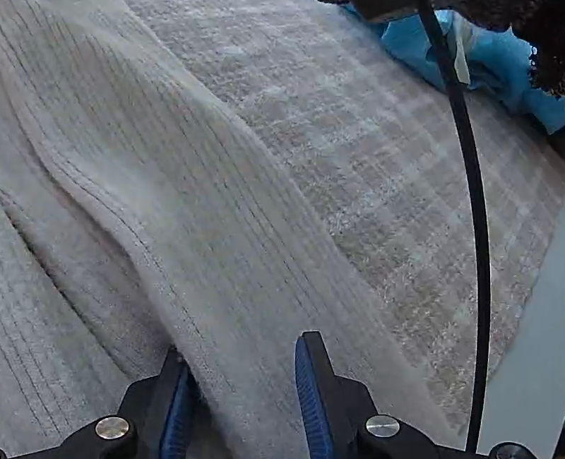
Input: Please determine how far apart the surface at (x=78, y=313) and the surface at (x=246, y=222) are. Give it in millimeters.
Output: Around 61 mm, point to point.
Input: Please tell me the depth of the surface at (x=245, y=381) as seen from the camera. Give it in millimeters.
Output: It's about 118 mm away.
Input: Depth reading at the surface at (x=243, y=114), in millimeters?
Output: Maybe 207 mm.
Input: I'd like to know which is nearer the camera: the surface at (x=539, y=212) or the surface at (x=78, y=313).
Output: the surface at (x=78, y=313)
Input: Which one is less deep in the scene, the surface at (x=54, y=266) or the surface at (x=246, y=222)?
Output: the surface at (x=54, y=266)
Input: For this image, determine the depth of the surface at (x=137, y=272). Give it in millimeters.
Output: Around 123 mm.
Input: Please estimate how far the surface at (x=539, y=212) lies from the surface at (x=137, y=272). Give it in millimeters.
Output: 301 mm or so.
